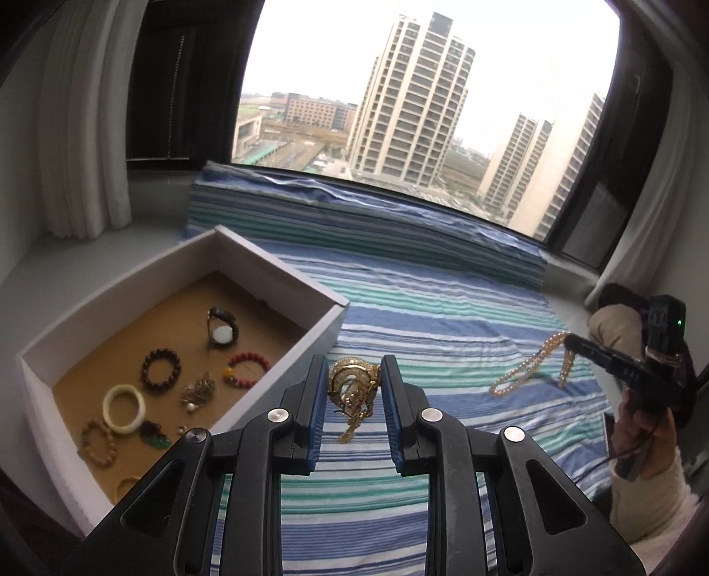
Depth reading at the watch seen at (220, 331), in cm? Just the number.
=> 41.5
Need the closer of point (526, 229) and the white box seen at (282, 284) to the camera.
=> white box seen at (282, 284)
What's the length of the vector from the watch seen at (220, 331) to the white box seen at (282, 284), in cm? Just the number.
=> 13.3
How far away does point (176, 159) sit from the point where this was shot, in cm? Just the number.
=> 63.8
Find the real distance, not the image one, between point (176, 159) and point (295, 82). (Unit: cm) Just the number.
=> 42.2
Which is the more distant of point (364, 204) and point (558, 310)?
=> point (558, 310)
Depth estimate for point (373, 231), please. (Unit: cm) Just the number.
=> 70.8
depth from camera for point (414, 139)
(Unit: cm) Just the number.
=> 71.7
